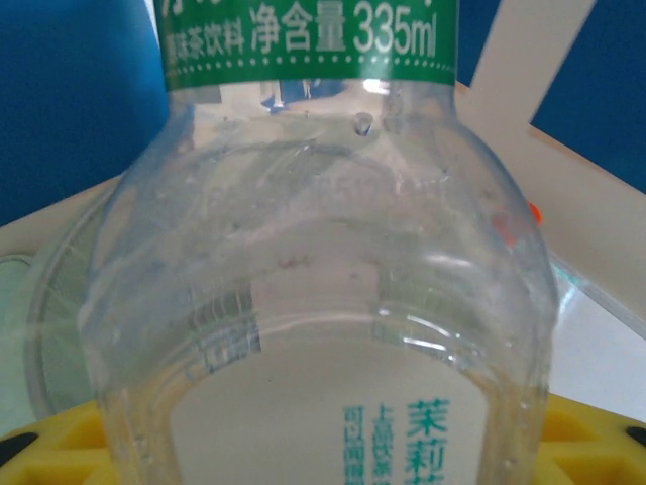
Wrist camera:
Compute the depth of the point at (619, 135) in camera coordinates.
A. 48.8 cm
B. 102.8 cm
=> A. 48.8 cm
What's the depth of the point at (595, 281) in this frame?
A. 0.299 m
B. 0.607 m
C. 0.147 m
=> B. 0.607 m
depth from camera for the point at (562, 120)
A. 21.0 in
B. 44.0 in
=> A. 21.0 in
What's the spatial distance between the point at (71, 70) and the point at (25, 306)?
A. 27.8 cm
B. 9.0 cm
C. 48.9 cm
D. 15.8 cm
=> A. 27.8 cm
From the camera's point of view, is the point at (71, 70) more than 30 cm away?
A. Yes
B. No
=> A. Yes
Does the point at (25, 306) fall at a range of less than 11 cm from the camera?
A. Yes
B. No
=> B. No
